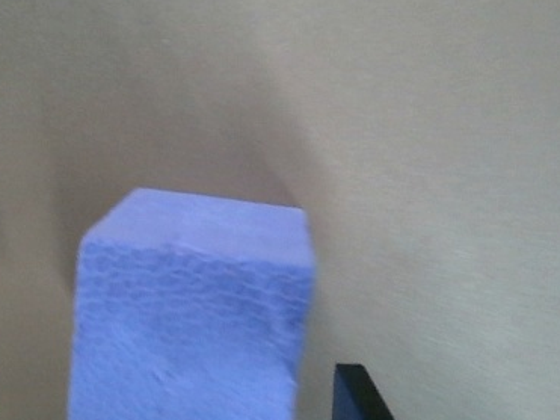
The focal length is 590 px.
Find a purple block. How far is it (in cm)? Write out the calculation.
Pixel: (192, 281)
Opposite edges: (75, 312), (302, 344)
Size in the image = sqrt((302 - 75)^2 + (344 - 312)^2) = 229 px
Physical size: about 5.7 cm
Depth = focal length * physical size / size in the image = 590 * 5.7 / 229 = 14.7 cm
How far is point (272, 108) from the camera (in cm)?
19.5
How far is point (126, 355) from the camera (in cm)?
14.8
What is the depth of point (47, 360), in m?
0.221
